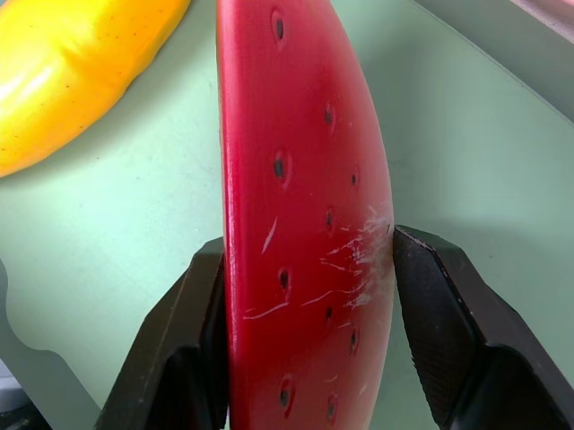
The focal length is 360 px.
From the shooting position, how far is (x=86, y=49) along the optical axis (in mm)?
101

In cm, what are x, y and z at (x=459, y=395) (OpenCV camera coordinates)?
(3.2, 3.3, 6.3)

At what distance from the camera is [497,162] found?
0.103 metres

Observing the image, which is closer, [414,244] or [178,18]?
[414,244]

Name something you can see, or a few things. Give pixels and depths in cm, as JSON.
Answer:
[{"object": "banana", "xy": [67, 67], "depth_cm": 10.2}]

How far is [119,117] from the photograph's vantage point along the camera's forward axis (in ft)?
0.411

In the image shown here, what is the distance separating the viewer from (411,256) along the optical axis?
0.084 metres

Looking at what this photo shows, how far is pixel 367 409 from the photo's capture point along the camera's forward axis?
89 mm

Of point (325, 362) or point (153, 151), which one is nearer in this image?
point (325, 362)

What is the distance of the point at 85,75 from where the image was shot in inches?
4.15

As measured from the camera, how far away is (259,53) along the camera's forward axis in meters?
0.060

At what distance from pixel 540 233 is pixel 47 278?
0.165m

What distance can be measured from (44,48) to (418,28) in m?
0.111

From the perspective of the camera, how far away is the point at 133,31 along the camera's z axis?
0.104m

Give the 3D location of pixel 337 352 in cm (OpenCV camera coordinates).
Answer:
(1.2, 3.0, 7.6)

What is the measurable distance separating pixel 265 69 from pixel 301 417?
0.065 meters

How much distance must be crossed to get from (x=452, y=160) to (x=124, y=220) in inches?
4.34

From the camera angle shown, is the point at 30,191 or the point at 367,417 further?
the point at 30,191
